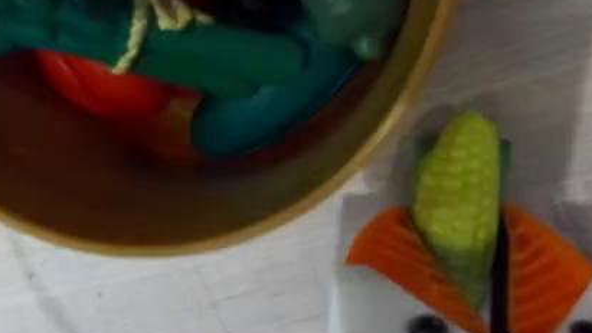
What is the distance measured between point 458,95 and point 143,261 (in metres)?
0.15

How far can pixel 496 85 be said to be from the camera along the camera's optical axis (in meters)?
0.19

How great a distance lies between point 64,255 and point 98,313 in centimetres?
3.0

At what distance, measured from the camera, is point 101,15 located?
12.6 centimetres

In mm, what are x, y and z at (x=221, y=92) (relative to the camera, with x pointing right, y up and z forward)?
(-22, 21, 158)

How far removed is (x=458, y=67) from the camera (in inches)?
7.66

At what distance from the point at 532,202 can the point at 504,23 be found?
68 mm

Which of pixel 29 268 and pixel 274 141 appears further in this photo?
pixel 29 268

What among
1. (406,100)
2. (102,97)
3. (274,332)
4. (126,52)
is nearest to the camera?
(406,100)

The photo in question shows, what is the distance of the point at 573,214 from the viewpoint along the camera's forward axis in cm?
19.7

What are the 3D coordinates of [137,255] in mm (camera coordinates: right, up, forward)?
(-35, -20, 119)

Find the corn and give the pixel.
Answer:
(460,199)

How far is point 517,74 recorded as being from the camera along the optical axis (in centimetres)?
19.2

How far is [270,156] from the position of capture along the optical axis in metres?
0.18

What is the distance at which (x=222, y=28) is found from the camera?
142 mm

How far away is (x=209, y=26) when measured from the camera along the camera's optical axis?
0.14 meters

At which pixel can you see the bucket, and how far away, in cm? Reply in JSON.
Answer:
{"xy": [346, 153], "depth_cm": 11.6}

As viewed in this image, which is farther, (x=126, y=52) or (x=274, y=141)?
(x=274, y=141)

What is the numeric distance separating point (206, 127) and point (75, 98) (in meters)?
0.04
